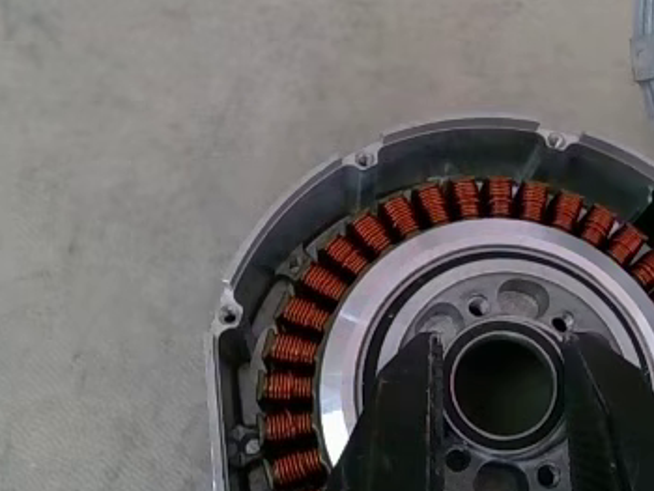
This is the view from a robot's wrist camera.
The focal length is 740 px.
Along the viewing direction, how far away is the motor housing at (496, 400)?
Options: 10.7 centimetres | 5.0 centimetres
10.7 centimetres
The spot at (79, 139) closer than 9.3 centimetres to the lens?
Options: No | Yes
No
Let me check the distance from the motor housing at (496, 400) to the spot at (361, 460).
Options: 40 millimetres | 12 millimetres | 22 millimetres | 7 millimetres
40 millimetres
